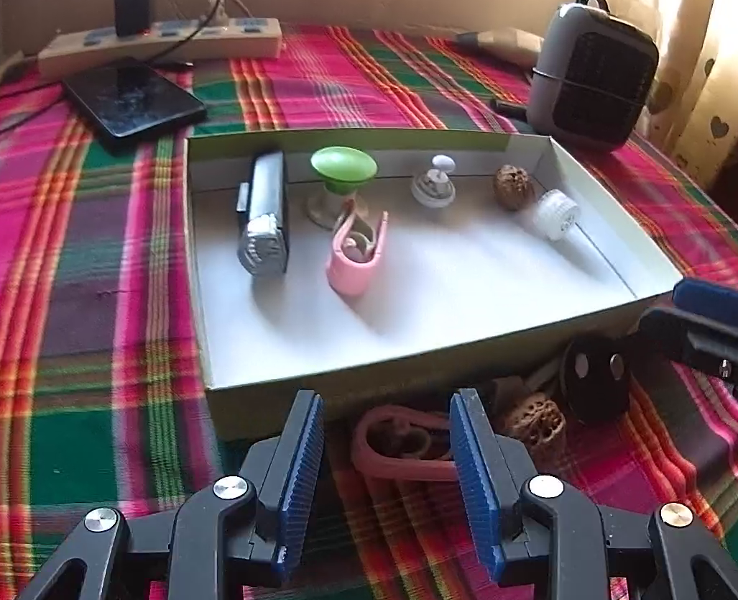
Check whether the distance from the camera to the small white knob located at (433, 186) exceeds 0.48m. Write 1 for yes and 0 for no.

0

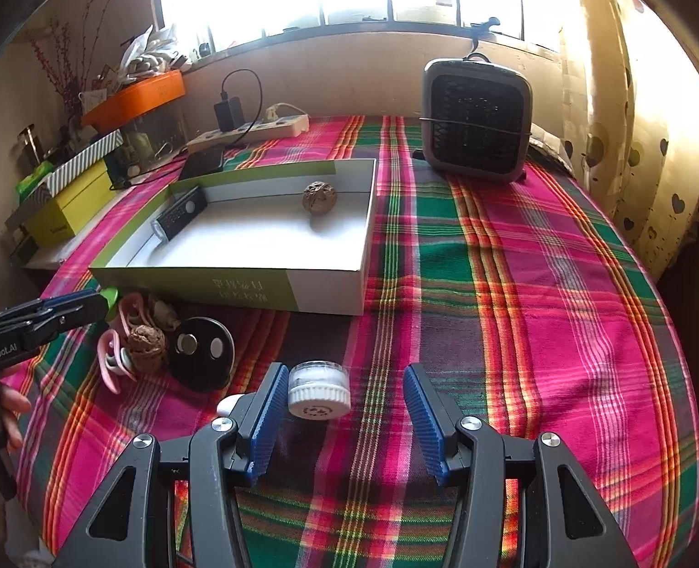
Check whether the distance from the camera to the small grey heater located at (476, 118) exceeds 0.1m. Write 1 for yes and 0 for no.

1

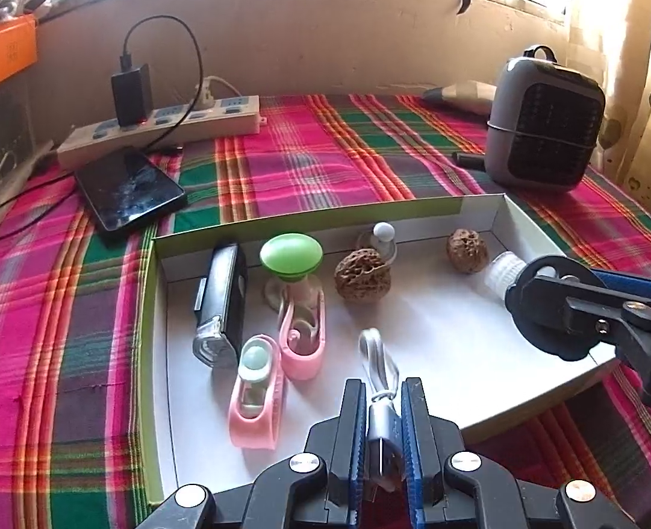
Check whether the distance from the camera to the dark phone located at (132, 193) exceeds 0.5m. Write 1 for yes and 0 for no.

0

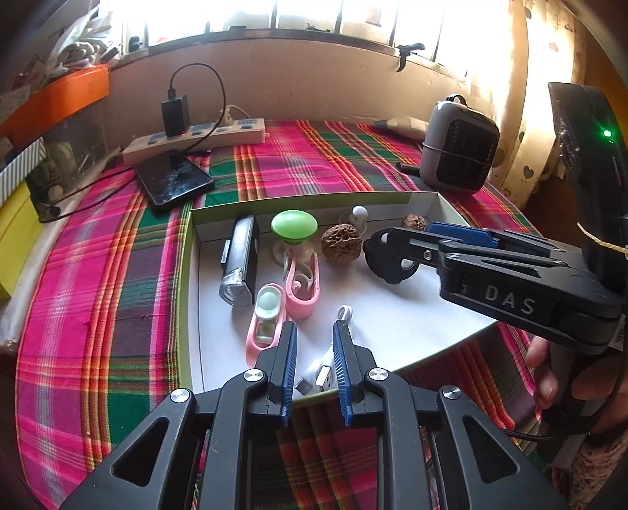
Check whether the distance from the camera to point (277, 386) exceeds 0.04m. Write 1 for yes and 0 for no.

1

